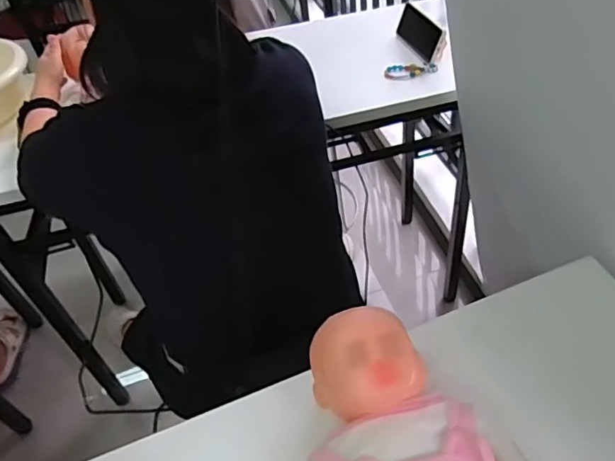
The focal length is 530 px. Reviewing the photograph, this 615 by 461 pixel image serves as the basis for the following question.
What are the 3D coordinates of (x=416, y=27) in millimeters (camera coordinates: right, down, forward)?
(292, -539, 1395)

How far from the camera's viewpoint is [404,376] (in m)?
0.516

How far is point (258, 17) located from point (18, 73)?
659 millimetres

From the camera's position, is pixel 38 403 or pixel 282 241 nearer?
pixel 282 241

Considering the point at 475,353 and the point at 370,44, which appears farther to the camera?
the point at 370,44

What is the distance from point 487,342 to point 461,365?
44mm

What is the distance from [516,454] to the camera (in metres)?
0.480

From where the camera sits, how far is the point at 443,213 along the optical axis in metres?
1.739

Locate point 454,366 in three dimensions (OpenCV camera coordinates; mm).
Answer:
(192, 177, 676)

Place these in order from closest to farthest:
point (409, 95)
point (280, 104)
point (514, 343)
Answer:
point (514, 343)
point (280, 104)
point (409, 95)

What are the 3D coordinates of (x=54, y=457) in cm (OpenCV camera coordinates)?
(-61.3, 55.7, 138.4)

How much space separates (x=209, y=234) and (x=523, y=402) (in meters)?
0.440

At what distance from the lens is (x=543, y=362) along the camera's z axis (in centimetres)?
62.0

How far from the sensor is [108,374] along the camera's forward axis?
1341 millimetres

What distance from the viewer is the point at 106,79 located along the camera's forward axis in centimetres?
63.8

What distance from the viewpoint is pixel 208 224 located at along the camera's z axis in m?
0.688

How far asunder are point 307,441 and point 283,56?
0.493 m

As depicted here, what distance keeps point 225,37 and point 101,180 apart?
0.231m

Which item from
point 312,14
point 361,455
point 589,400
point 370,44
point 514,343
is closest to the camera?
point 361,455

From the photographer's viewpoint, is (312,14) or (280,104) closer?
(280,104)

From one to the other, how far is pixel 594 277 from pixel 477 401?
0.225 m

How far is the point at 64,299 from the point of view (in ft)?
4.102

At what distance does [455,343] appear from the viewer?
68.1 cm
